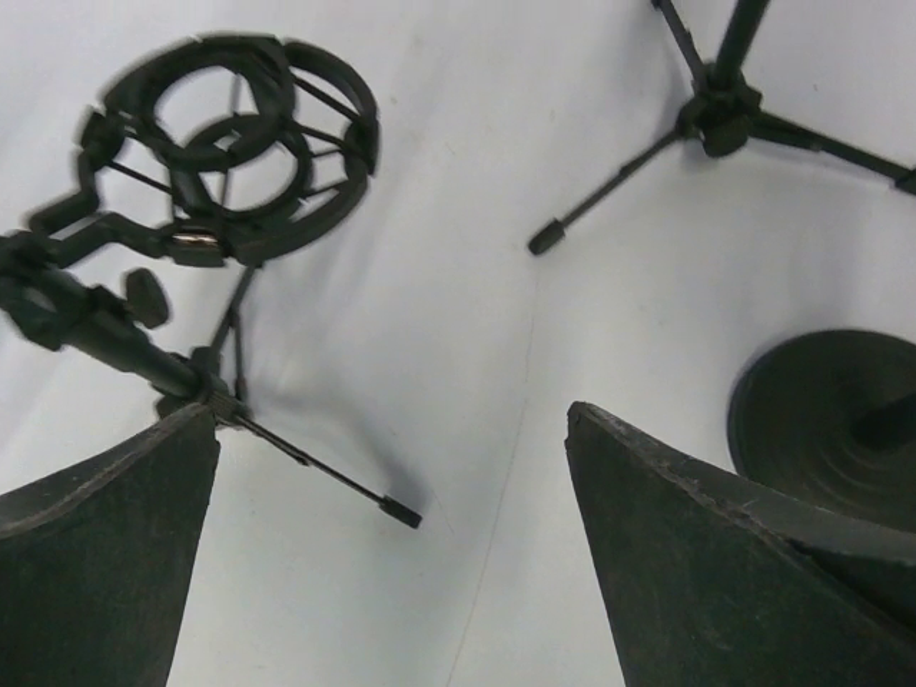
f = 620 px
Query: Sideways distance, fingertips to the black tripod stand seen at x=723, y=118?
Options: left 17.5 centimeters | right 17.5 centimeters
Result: right 17.5 centimeters
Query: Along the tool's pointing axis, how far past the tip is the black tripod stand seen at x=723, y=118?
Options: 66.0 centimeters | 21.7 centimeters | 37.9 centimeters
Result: 21.7 centimeters
